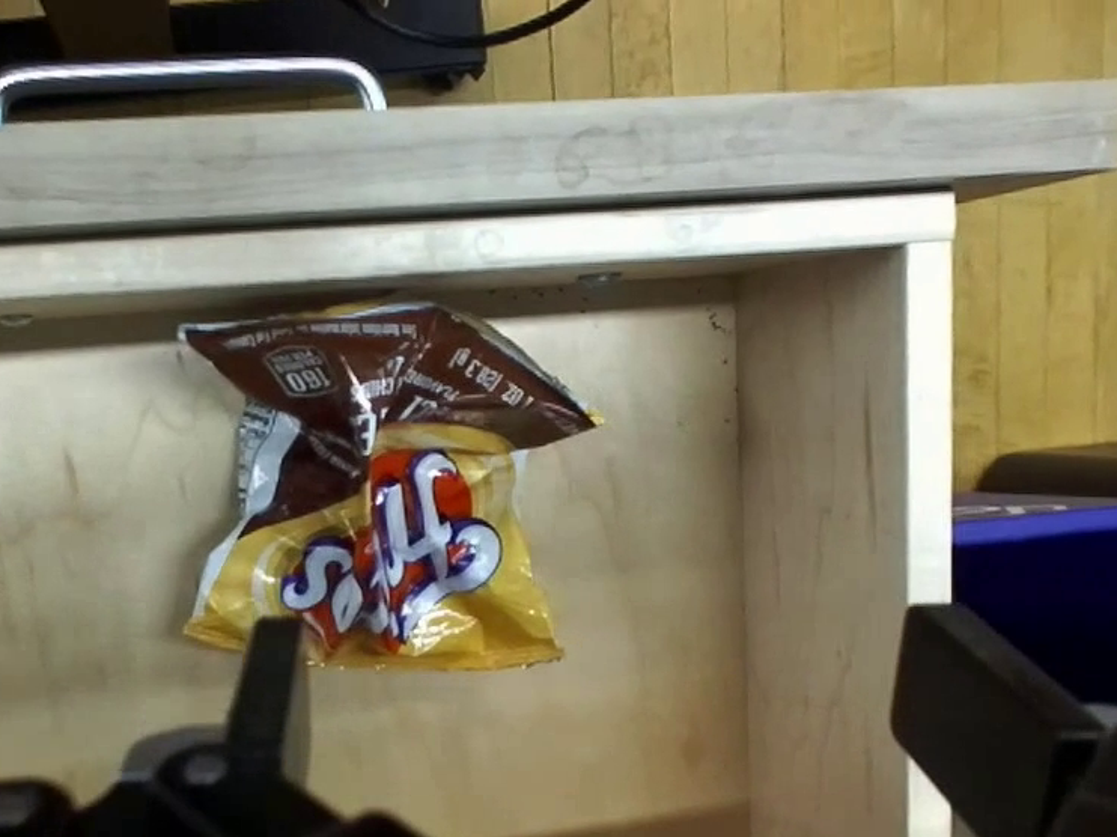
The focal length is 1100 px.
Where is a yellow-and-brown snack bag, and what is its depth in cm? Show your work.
Location: (404, 404)
Opposite edges: (388, 305), (394, 666)
Apparent size = sqrt((394 - 388)**2 + (666 - 305)**2) = 361 px
Actual size ~ 10.6 cm
Depth = focal length * actual size / apparent size = 1100 * 10.6 / 361 = 32.3 cm
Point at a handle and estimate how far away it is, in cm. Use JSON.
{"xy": [15, 85], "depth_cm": 29.6}
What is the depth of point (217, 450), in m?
0.34
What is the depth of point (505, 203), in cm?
24.8
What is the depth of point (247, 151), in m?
0.23
